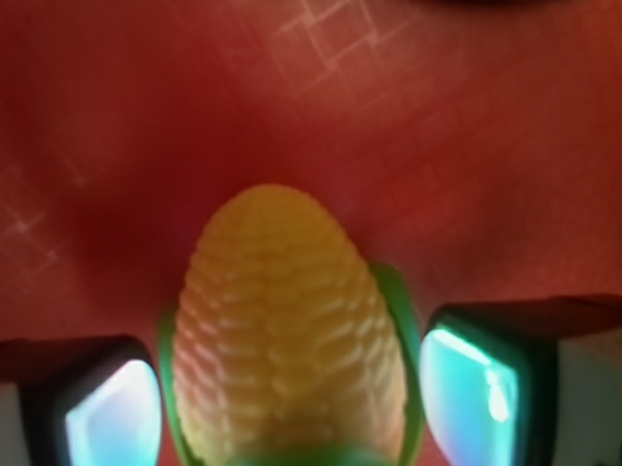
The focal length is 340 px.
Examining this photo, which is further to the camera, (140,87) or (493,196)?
(493,196)

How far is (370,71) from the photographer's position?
65mm

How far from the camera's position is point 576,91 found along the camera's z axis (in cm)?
7.3

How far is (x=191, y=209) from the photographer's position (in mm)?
69

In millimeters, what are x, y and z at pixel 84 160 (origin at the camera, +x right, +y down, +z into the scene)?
(-43, -14, 61)

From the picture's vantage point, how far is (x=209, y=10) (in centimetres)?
5.6

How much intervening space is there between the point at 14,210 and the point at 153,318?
0.120ft

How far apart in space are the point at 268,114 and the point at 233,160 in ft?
0.04

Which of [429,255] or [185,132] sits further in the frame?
[429,255]

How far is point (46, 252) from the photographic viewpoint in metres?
0.07

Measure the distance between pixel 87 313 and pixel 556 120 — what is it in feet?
0.38

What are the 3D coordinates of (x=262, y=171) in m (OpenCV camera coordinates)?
(-0.010, -0.012, 0.069)

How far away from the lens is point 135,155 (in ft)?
0.20

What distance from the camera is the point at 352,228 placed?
7.7 centimetres

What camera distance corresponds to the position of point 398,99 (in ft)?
0.22

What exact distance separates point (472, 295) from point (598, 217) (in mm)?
40

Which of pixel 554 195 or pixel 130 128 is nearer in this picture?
pixel 130 128
